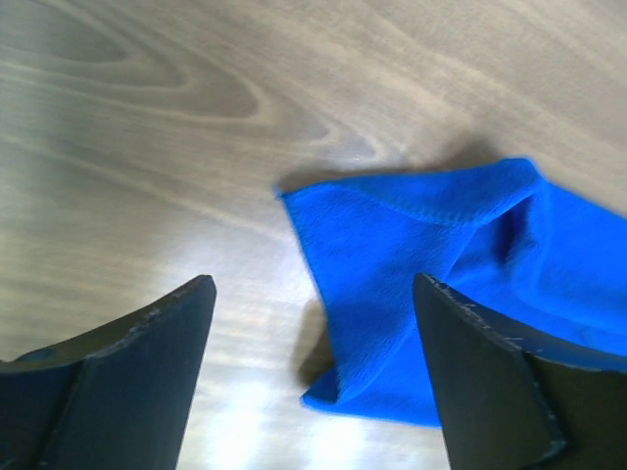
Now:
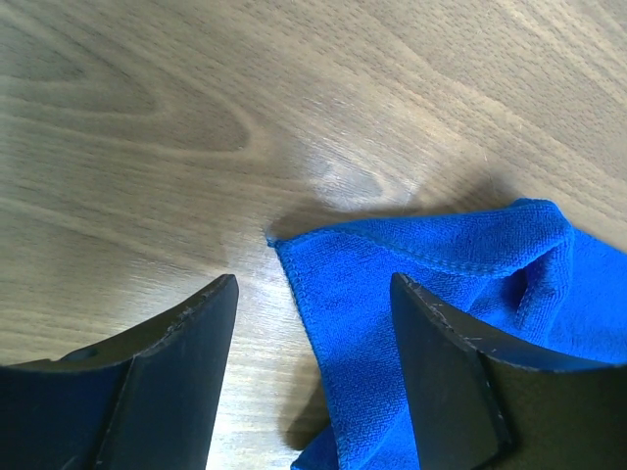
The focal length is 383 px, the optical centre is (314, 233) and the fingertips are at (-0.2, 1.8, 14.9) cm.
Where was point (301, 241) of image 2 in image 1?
[303, 195]
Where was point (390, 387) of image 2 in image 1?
[386, 326]
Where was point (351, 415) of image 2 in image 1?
[350, 349]
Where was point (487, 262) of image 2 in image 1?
[468, 212]
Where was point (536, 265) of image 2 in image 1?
[516, 219]
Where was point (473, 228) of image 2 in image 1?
[457, 184]
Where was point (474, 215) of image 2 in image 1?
[457, 173]
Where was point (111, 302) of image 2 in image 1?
[149, 245]
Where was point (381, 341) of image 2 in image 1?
[379, 288]
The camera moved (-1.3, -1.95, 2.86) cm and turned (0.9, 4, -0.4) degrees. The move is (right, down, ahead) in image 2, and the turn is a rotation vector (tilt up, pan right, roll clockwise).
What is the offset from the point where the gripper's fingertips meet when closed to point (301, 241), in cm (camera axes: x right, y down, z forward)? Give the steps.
Match in image 1: (303, 195)
Lens distortion: small
Without the rotation = (303, 195) rotated by (-0.9, -4, 0.4) degrees = (276, 201)
Parallax in y = 201 - 241 = -40 px
Pixels from centre = 201 - 233 = -32 px
Depth = (focal length × move down - pixels from centre × move ahead) / parallax = (383 × (-1.95) - (-32) × 2.86) / (-40) = (-746.85 - (-91.52)) / (-40) = -655.33 / (-40) = 16.4 cm
Right of the camera = (x - centre x) × depth / focal length = (301 - 314) × 16.4 / 383 = -0.6 cm
Down from the camera = (y - centre y) × depth / focal length = (241 - 233) × 16.4 / 383 = 0.3 cm
From the fingertips = (right, down, depth) - fingertips = (-0.6, 0.3, 16.4) - (-0.2, 1.8, 14.9) = (-0.4, -1.5, 1.5) cm
Between the fingers? no
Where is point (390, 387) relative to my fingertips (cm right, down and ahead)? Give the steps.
Match in image 1: (386, 326)
Lens distortion: small
Without the rotation = (386, 326) rotated by (-0.9, -4, 0.4) degrees = (358, 332)
Parallax in y = 332 - 387 = -55 px
Pixels from centre = 332 - 233 = 99 px
Depth = (focal length × move down - pixels from centre × move ahead) / parallax = (383 × (-1.95) - 99 × 2.86) / (-55) = (-746.85 - 283.14) / (-55) = -1029.99 / (-55) = 18.7 cm
Right of the camera = (x - centre x) × depth / focal length = (390 - 314) × 18.7 / 383 = 3.7 cm
Down from the camera = (y - centre y) × depth / focal length = (387 - 233) × 18.7 / 383 = 7.5 cm
From the fingertips = (right, down, depth) - fingertips = (3.7, 7.5, 18.7) - (-0.2, 1.8, 14.9) = (3.9, 5.7, 3.8) cm
Between the fingers? no
